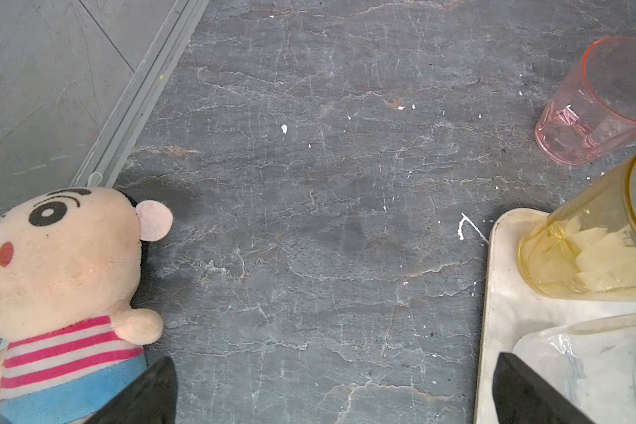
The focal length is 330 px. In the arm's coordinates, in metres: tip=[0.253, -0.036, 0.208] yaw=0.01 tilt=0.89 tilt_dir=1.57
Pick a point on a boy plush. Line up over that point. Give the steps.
Boy plush: at (56, 268)
Where the gripper would land: (333, 361)
Gap right in the image ~ -0.182 m
Gap up in the image ~ 0.055 m
Image right, in the arm's axes = (cos(yaw), sin(yaw)) = (cos(0.01), sin(0.01)) = (1.000, 0.010)
Image up, in the arm's axes = (-sin(yaw), cos(yaw)) = (-0.010, 1.000)
Move = gap right * image right + gap up * image up = -0.182 * (1.000, 0.010) + 0.055 * (-0.010, 1.000) = (-0.183, 0.053) m
Goal = tip + move = (0.253, -0.036) + (-0.183, 0.053) = (0.070, 0.017) m
Length of the move = sqrt((-0.183)**2 + 0.053**2) = 0.191 m
Already lined up (within 0.02 m)? 0.191 >= 0.02, so no
